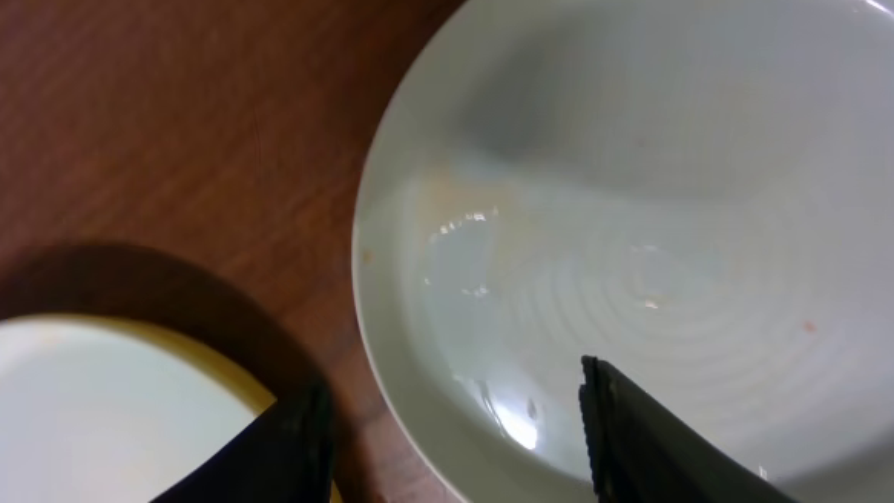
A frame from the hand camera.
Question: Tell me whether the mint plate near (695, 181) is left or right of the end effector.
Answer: right

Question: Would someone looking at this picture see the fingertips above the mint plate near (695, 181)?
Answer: no

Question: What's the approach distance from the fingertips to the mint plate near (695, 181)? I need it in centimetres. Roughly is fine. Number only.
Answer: 6

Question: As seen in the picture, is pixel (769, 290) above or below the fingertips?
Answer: above

